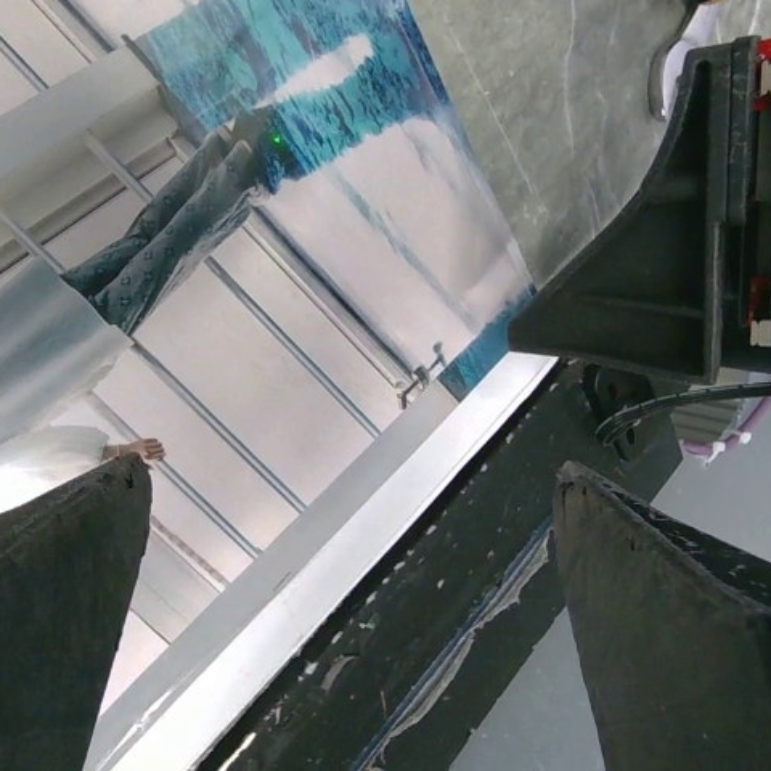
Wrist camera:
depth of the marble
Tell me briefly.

The range from the camera to the marble is 32.0 cm.

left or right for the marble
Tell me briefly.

From the hand's current position, the marble is to the right.

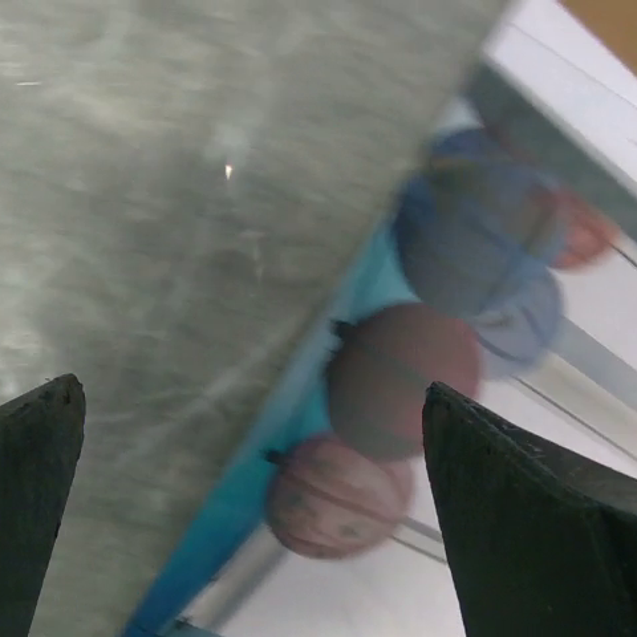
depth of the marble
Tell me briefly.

The range from the camera to the marble is 17.2 cm.

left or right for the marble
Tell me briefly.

From the hand's current position, the marble is to the left.

